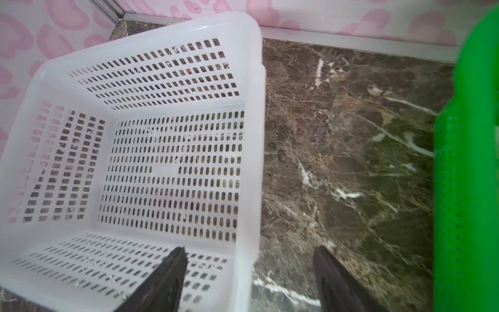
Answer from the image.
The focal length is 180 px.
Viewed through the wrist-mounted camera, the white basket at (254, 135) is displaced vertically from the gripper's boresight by 0.04 m up.
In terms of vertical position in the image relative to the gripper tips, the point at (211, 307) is further down.
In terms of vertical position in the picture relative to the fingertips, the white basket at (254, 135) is further up.
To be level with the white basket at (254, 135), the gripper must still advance 0.07 m.
